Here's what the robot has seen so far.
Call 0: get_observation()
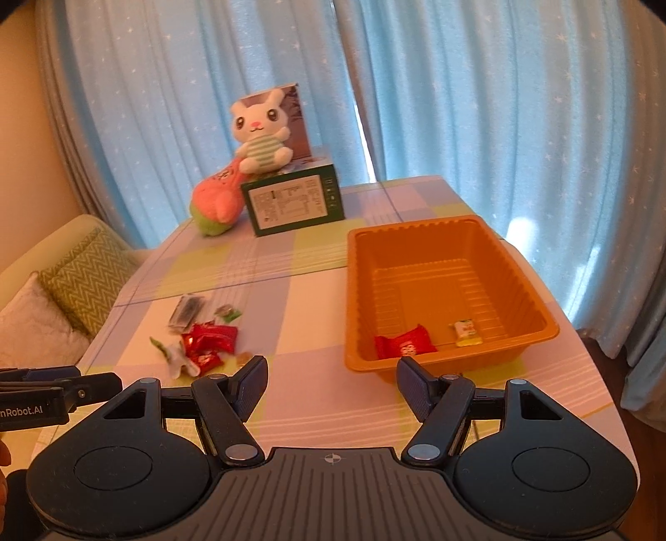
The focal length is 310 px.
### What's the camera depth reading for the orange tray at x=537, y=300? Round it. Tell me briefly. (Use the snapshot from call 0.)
Approximately 11 inches.

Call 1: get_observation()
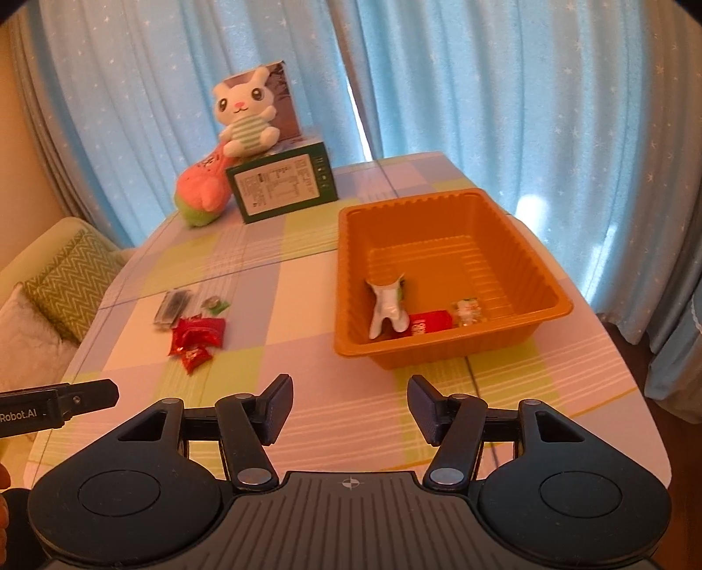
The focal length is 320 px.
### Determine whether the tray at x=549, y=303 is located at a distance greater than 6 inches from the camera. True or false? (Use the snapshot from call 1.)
true

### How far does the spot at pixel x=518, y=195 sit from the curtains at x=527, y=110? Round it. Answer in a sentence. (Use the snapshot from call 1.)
I'd say 10 inches.

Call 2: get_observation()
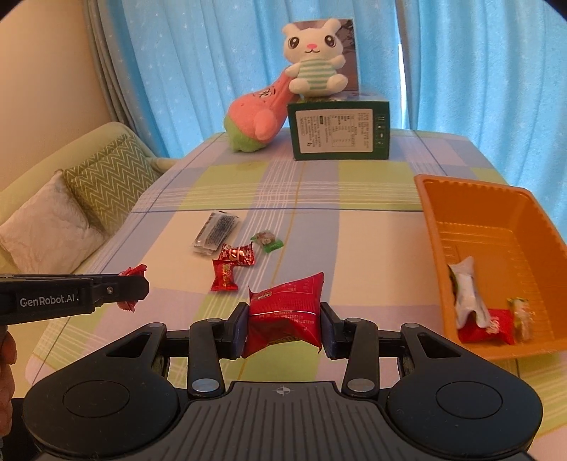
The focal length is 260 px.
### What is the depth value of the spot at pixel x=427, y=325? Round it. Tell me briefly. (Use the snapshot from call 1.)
Roughly 13 inches from the viewpoint.

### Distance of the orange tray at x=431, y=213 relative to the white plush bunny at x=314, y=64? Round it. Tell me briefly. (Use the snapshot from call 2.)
Roughly 15 inches.

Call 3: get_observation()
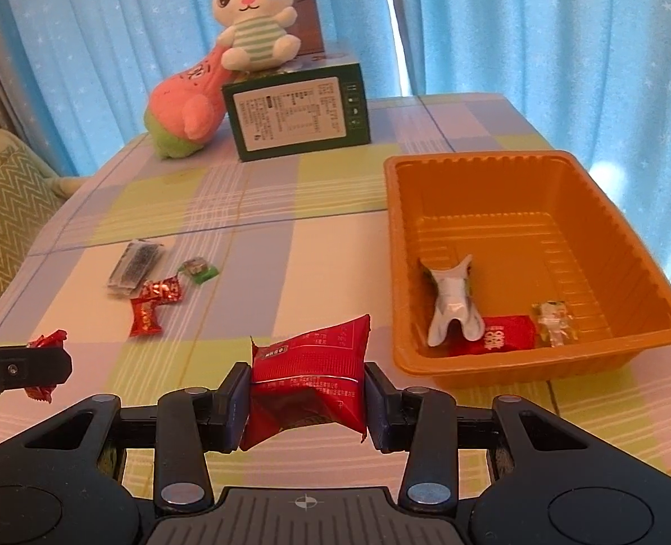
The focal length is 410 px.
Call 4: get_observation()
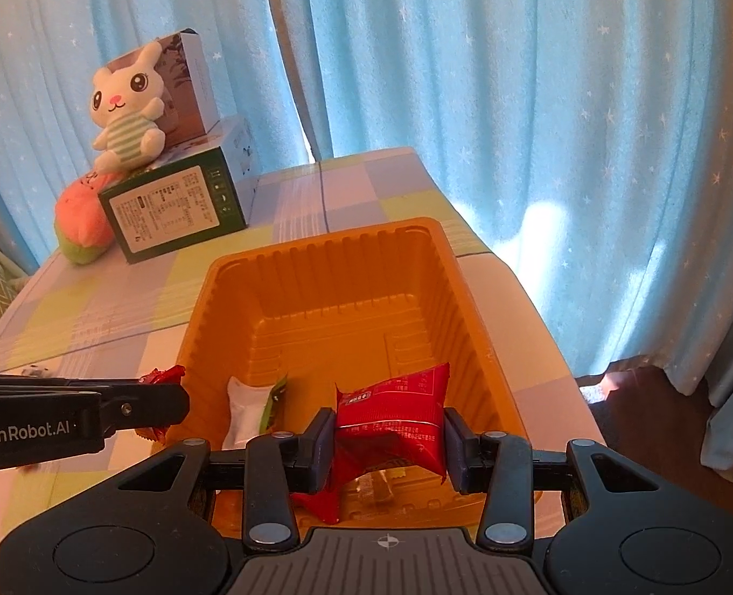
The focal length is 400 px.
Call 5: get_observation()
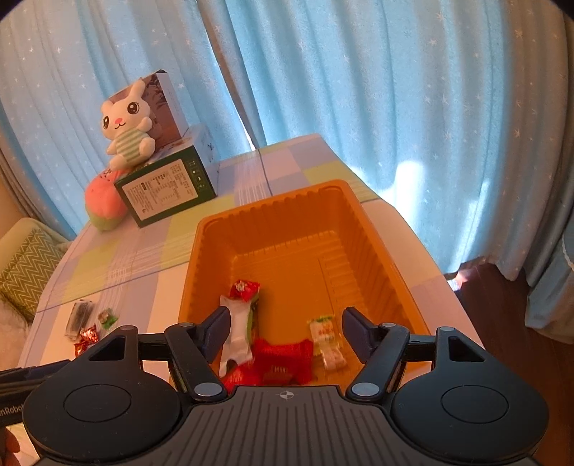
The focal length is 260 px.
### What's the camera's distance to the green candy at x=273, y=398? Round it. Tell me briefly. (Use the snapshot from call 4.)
Roughly 11 inches.

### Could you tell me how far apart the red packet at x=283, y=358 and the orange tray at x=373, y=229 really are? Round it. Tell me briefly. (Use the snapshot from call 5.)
Estimated: 6 inches.

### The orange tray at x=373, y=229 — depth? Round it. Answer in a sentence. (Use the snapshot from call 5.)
It's about 11 inches away.

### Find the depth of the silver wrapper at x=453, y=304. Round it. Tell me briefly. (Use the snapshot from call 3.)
Roughly 12 inches.

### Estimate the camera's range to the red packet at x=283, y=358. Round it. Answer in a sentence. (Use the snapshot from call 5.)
I'd say 8 inches.

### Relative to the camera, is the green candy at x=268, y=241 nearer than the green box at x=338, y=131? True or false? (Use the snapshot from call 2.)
true

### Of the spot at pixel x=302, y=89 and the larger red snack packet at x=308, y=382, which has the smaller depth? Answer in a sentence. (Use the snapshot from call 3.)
The larger red snack packet at x=308, y=382 is in front.

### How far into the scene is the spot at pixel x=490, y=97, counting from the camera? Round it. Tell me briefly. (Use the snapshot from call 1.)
26 inches.

